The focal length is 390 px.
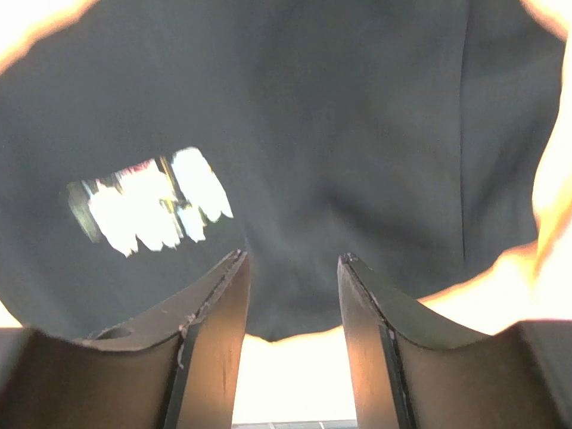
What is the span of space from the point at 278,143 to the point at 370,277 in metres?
0.218

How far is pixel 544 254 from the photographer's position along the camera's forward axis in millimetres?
281

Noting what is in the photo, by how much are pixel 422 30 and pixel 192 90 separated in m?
0.177

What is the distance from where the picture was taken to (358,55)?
261mm

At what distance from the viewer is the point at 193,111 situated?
0.319 meters

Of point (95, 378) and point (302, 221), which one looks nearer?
point (95, 378)

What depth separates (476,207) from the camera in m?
0.277

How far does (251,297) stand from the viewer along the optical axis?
39.6 cm

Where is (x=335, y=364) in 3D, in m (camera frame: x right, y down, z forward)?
(0.052, 0.159, 0.405)

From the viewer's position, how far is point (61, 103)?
14.03 inches

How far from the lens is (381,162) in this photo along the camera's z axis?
0.290 meters

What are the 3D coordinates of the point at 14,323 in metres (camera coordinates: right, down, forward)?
(-0.397, 0.160, 0.564)

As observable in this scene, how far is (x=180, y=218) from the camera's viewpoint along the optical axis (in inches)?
14.83

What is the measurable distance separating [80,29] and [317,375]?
15.83 inches

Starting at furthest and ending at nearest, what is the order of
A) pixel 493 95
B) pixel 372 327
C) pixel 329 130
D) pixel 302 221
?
pixel 302 221 → pixel 329 130 → pixel 493 95 → pixel 372 327

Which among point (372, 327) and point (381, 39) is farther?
point (381, 39)

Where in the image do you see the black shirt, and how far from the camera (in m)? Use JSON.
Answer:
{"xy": [346, 116], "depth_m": 0.283}

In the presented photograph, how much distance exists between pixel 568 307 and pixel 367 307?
264mm
